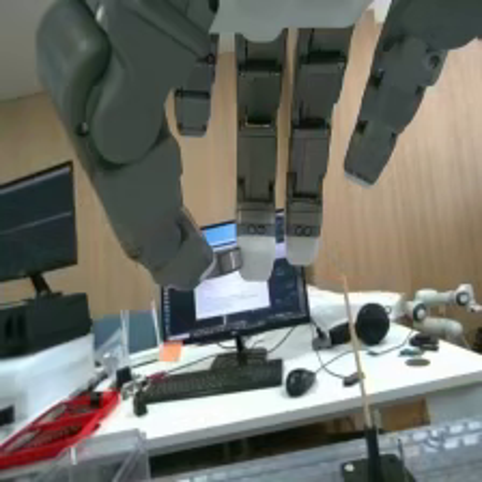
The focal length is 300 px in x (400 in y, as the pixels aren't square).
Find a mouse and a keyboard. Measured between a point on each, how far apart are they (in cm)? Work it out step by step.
Mouse: pixel (298, 381), depth ~ 73.2 cm
Keyboard: pixel (267, 373), depth ~ 85.7 cm
Gap across the image ~ 7.0 cm
Depth gap = 85.7 - 73.2 = 12.5 cm
Total distance = sqrt(gap across the image**2 + depth gap**2) = sqrt(7.0**2 + 12.5**2) = 14.3 cm
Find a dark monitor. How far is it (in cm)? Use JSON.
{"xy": [37, 211], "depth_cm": 116.8}
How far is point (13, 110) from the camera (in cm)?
269.6
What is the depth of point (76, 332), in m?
1.166
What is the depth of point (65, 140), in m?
2.701
